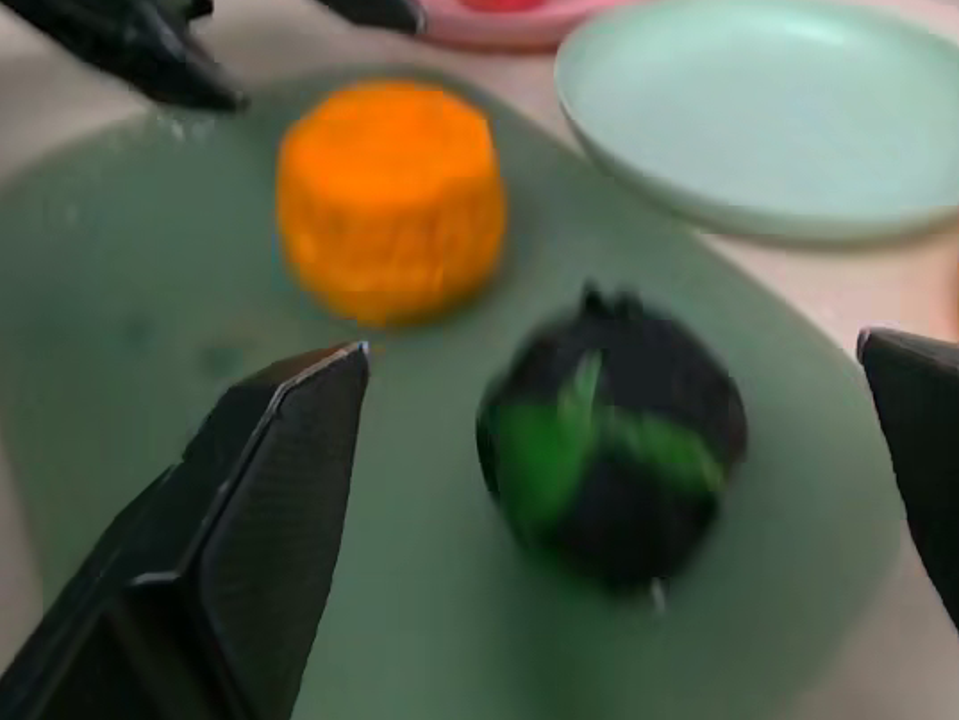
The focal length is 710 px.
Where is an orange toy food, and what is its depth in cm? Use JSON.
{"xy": [391, 195], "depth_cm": 18.7}
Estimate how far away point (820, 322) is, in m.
0.227
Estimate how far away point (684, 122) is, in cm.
31.1
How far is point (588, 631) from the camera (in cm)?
15.5
